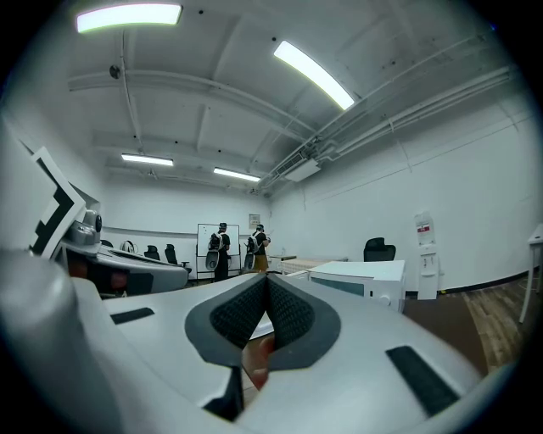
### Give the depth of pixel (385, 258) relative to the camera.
Around 4.0 ft.

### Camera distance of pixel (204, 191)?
Around 12.7 ft.

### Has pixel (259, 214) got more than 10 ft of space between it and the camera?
Yes.

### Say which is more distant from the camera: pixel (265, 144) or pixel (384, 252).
Pixel (265, 144).

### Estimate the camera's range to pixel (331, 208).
Around 9.4 ft.

